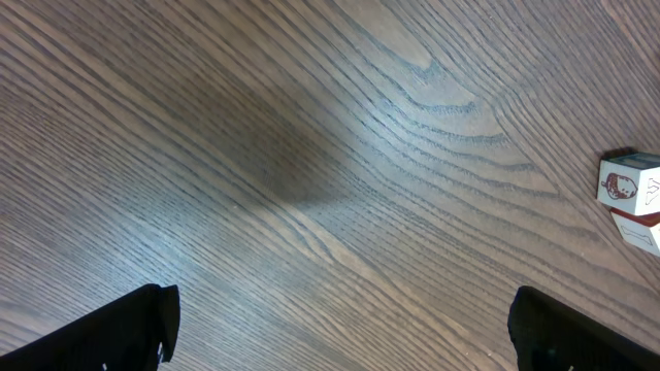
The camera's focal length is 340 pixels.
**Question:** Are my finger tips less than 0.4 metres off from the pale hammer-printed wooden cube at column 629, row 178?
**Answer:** Yep

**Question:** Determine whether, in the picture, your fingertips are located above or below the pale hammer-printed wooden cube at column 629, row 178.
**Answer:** Below

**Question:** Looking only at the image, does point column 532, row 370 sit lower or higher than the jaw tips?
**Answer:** Lower

